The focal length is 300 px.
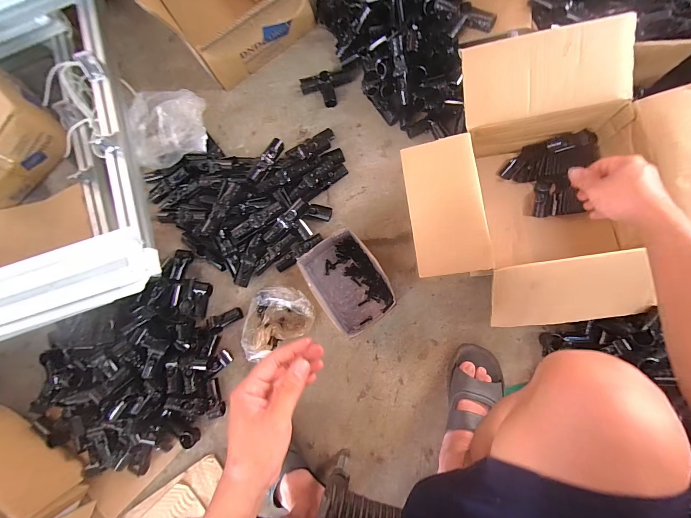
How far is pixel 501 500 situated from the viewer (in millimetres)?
284

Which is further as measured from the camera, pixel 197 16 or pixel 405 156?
pixel 197 16

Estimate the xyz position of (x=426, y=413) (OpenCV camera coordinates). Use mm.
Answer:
(175, 333, 642)

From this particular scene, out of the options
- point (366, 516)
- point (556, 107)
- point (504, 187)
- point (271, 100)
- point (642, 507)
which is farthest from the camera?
point (271, 100)

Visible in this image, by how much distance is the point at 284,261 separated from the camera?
0.699m

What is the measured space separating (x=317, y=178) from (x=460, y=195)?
330mm

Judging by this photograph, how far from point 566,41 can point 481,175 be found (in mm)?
266

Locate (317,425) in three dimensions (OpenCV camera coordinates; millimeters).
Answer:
(-63, 374, 668)

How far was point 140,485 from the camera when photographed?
698 mm

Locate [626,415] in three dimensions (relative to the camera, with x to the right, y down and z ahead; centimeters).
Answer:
(22.4, 12.5, 23.7)

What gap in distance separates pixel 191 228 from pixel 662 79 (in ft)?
3.720

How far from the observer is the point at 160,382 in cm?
65.5

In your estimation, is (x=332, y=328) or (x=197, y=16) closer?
(x=332, y=328)

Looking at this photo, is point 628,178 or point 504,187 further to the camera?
point 504,187

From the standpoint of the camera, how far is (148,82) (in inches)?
33.94

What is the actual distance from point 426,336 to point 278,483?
431 millimetres

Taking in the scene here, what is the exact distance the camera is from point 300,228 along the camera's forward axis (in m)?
0.698

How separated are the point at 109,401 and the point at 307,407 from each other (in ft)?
1.416

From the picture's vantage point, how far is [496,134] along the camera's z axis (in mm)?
606

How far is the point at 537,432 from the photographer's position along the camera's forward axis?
0.266m

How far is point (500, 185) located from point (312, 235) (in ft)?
1.469

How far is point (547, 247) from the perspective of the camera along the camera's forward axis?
64.6 cm

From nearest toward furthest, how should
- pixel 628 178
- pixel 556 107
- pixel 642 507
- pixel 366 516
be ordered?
pixel 642 507 < pixel 628 178 < pixel 366 516 < pixel 556 107
